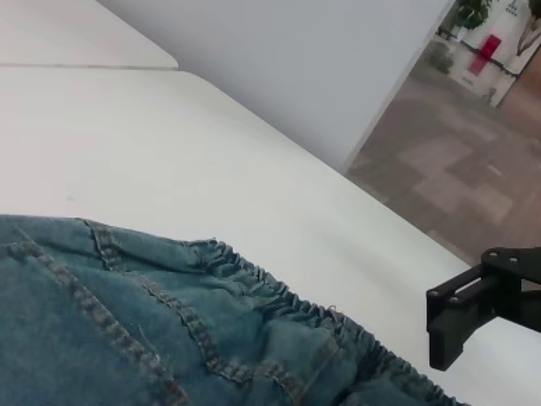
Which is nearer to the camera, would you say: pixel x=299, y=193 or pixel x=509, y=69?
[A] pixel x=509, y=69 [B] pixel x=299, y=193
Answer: B
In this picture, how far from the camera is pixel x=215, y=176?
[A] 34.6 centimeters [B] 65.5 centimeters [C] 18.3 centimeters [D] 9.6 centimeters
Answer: B
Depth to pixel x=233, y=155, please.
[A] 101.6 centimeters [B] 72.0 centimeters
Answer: B
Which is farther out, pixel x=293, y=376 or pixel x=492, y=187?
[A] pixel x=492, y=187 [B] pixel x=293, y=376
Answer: A
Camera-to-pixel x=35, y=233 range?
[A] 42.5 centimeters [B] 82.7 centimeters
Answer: A
